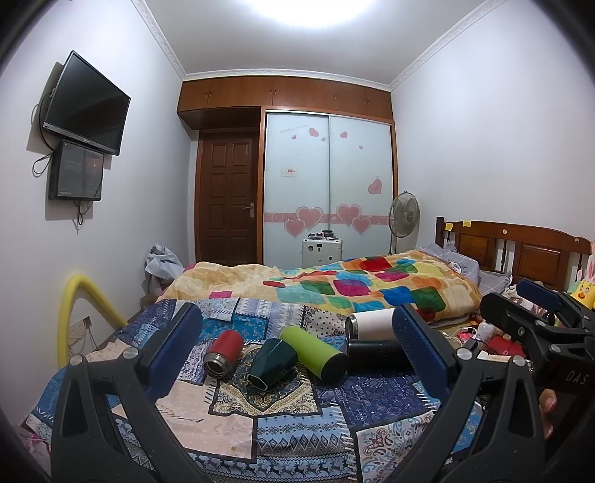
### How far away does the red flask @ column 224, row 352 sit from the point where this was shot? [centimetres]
Depth: 37.7 centimetres.

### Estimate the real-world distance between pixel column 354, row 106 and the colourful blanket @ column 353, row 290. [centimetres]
226.4 centimetres or so.

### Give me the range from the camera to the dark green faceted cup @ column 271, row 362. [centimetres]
Approximately 35.2 centimetres.

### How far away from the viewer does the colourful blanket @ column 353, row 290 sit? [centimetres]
I'd estimate 98.8 centimetres.

